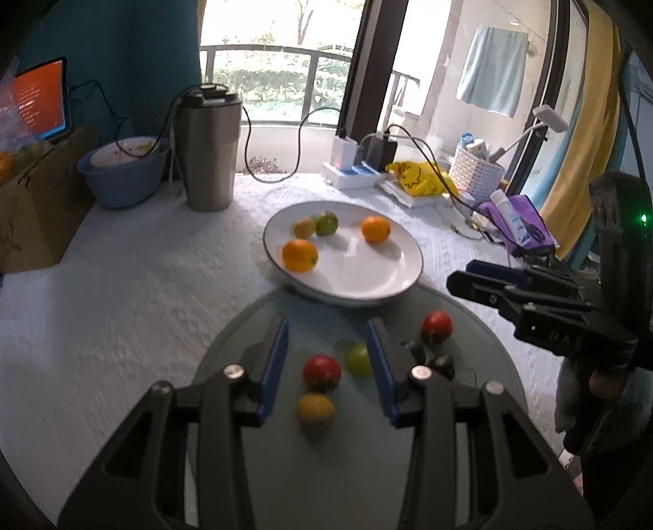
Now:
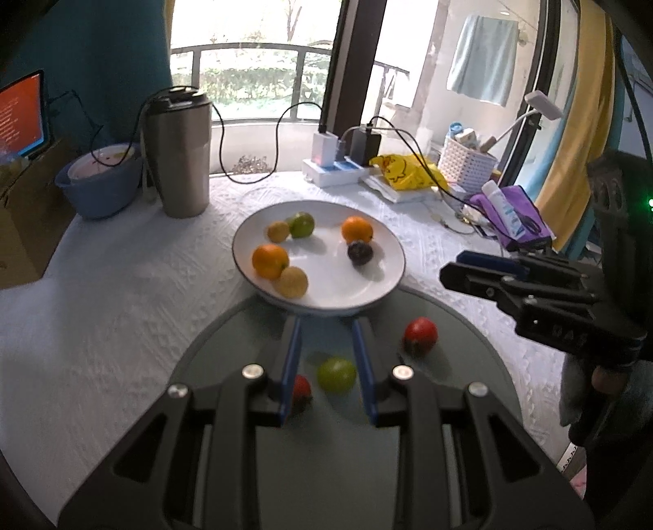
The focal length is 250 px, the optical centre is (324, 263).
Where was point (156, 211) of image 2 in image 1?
[180, 204]
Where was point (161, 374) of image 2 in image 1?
[191, 359]
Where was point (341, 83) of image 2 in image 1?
[360, 91]
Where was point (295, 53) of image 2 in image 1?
[307, 57]
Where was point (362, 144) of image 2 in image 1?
[379, 150]
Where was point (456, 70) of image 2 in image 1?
[466, 81]
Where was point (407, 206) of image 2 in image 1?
[420, 211]
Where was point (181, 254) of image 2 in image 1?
[208, 246]
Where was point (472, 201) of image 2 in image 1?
[481, 208]
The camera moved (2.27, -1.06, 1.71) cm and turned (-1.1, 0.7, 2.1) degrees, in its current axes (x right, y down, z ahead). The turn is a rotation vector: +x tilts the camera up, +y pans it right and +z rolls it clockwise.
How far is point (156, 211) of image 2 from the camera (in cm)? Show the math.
Match in image 1: (180, 204)
Lens distortion: too large to triangulate
Depth: about 30.1 cm
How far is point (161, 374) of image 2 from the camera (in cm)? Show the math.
Match in image 1: (191, 359)
Lens distortion: too large to triangulate
Depth: about 15.3 cm
